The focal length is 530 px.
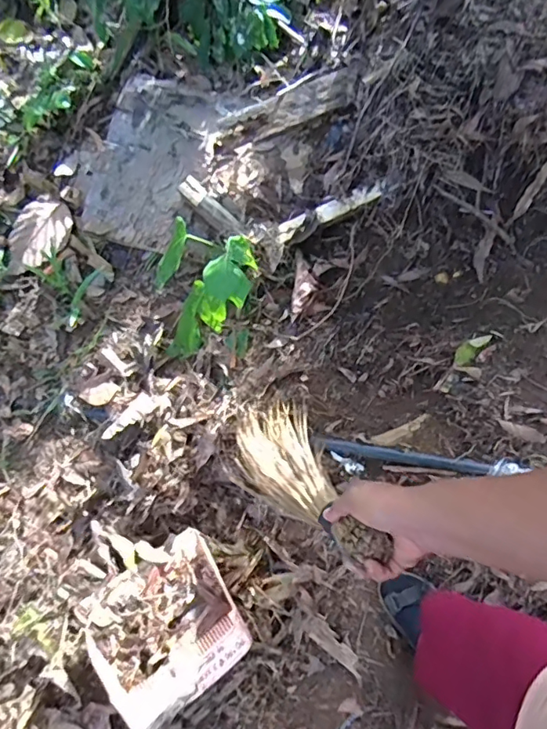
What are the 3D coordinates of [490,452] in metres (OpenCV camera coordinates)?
(0.454, 0.185, 1.100)

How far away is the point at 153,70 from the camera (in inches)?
59.96

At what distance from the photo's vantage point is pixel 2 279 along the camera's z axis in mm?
1451

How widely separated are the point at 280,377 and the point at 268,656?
0.578 meters

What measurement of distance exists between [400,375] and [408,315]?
16.0cm

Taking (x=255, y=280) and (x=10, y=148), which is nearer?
(x=255, y=280)

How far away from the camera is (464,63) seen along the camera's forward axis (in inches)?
45.49

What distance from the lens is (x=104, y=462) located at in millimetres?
1169

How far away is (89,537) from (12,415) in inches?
15.23

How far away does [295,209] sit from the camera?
4.370 feet

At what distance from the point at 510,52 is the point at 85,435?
1280 mm

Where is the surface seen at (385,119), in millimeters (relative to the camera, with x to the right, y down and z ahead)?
(263, -572, 1227)

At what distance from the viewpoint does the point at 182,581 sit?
3.411 ft

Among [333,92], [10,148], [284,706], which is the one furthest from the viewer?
[10,148]

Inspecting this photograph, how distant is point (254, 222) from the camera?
1.279 meters

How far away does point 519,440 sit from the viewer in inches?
42.92

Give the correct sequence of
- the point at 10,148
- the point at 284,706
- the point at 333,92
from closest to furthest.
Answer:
1. the point at 284,706
2. the point at 333,92
3. the point at 10,148

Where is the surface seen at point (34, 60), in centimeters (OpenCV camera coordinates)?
(-72.6, -92.4, 159.9)

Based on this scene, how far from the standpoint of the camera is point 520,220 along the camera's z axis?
4.120 ft

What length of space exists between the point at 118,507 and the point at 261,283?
2.005ft

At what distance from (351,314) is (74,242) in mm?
810

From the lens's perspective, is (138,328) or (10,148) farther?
(10,148)

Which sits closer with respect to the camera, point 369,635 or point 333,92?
point 369,635
